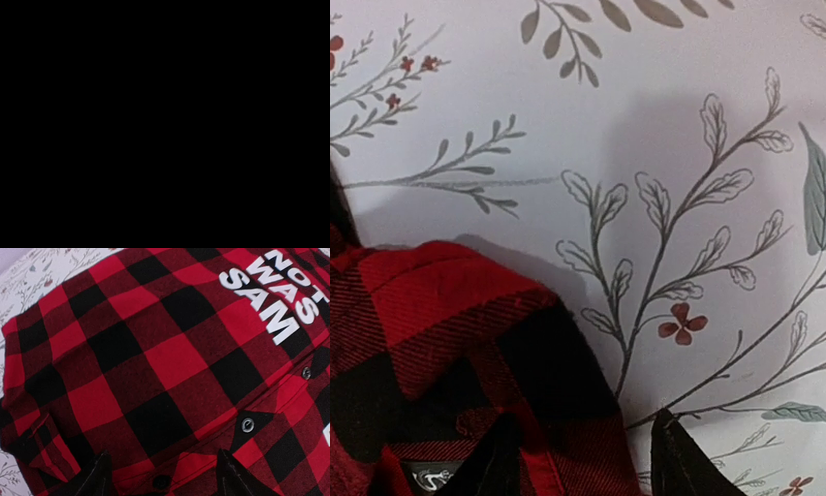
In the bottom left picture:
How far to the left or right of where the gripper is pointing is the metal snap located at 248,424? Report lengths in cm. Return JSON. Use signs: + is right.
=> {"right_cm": 7}
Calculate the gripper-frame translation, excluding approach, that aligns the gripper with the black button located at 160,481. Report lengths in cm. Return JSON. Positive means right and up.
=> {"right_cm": 0, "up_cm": -4}
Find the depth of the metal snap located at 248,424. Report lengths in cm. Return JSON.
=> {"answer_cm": 13}
